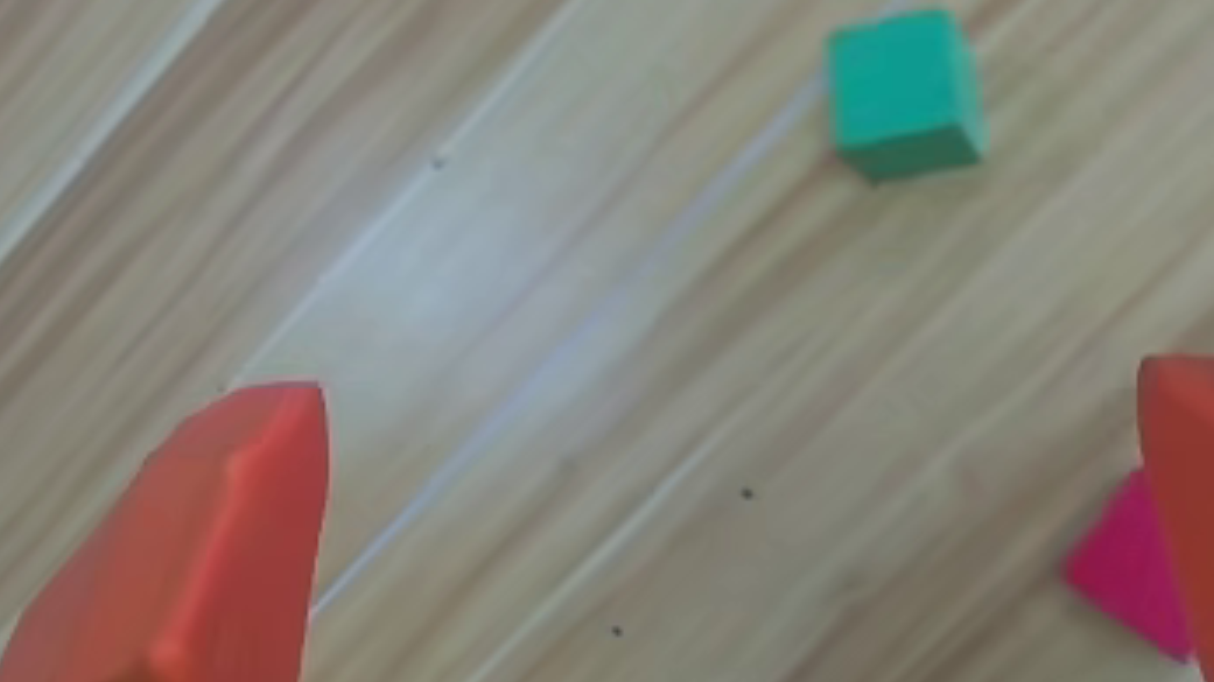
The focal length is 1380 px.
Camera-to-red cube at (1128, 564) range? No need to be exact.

38 cm

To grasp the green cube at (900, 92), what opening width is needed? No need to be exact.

5 cm

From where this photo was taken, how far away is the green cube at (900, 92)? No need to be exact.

43 cm

